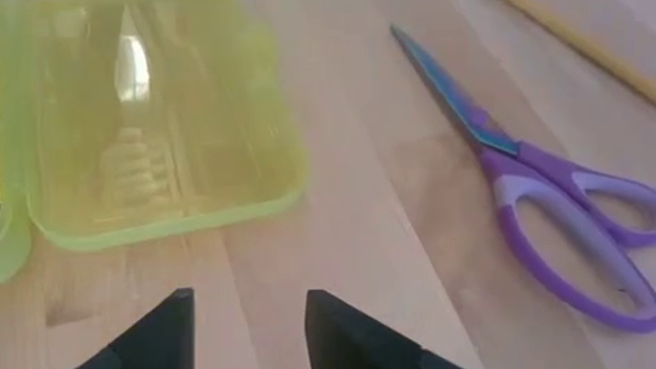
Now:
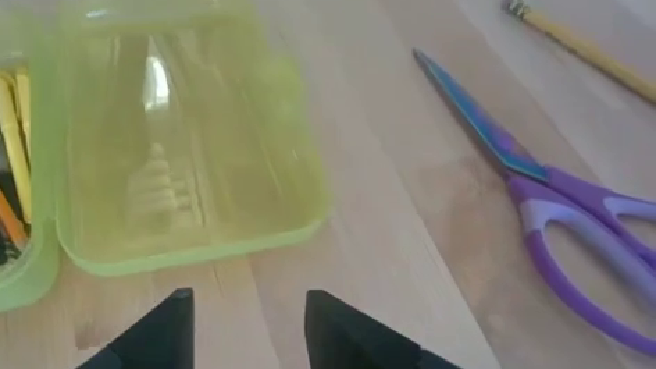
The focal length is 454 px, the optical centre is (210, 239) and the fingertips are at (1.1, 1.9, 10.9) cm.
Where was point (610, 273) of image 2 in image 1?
[578, 248]
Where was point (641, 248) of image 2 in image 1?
[608, 223]
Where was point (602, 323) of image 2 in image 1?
[569, 297]
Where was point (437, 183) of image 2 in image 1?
[411, 158]
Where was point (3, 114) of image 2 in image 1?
out of view
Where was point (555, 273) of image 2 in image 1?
[525, 248]
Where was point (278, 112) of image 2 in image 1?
[253, 82]
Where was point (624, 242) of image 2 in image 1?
[593, 218]
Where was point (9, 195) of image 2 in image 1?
out of view
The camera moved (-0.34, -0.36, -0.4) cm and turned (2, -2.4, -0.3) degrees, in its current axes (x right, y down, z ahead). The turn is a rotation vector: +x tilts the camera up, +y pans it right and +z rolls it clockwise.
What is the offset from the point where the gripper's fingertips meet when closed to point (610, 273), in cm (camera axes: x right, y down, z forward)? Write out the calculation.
Match in image 1: (578, 248)
Lens distortion: small
Corrected for the turn = (578, 248) rotated by (-2, 2.4, 0.3) degrees = (611, 267)
Shift in y = 267 − 273 = -6 px, too small to triangulate
Depth ≈ 20.6 cm
Right of the camera ≈ 18.5 cm
Down from the camera ≈ 1.6 cm
From the fingertips = (right, down, depth) − fingertips = (18.5, 1.6, 20.6) − (1.1, 1.9, 10.9) = (17.4, -0.3, 9.7) cm
Between the fingers? no
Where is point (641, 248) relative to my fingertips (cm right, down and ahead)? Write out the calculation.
Match in image 1: (608, 223)
Lens distortion: small
Corrected for the turn = (608, 223) rotated by (-2, 2.4, 0.3) degrees = (643, 241)
Shift in y = 241 − 248 = -7 px, too small to triangulate
Depth ≈ 20.3 cm
Right of the camera ≈ 19.6 cm
Down from the camera ≈ 0.4 cm
From the fingertips = (right, down, depth) − fingertips = (19.6, 0.4, 20.3) − (1.1, 1.9, 10.9) = (18.5, -1.5, 9.4) cm
Between the fingers? no
